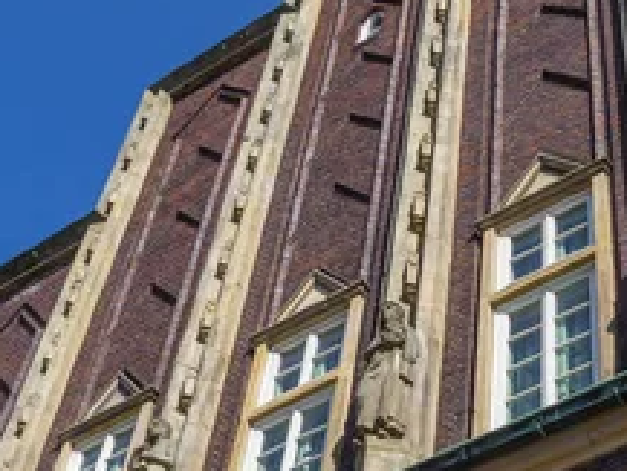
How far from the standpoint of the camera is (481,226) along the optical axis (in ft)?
51.0

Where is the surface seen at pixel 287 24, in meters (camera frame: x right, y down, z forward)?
(-0.37, -2.99, 23.13)

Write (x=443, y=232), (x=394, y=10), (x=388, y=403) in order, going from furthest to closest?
1. (x=394, y=10)
2. (x=443, y=232)
3. (x=388, y=403)

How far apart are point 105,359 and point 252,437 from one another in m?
4.18

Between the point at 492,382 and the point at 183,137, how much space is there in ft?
35.4

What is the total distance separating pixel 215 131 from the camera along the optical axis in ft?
75.2

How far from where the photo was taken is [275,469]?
14.7 metres

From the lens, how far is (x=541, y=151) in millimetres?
16124

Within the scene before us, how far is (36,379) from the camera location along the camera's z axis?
749 inches

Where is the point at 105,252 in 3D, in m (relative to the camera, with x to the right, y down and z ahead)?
(-2.71, 0.23, 21.08)

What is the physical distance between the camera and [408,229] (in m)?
15.7

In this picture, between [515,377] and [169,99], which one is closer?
[515,377]

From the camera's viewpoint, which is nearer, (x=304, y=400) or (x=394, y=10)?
(x=304, y=400)

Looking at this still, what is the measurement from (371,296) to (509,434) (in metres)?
4.49

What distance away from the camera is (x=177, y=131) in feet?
77.6

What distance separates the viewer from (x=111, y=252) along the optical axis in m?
21.1

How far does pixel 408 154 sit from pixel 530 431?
5.86m

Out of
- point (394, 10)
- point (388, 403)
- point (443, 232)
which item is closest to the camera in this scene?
point (388, 403)

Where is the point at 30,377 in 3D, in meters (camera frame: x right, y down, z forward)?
(-3.37, 1.69, 19.20)

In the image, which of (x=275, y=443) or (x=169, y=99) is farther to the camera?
(x=169, y=99)

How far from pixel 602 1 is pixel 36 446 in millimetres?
7981

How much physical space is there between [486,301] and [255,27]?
1089 cm

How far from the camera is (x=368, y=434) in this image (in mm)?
13113
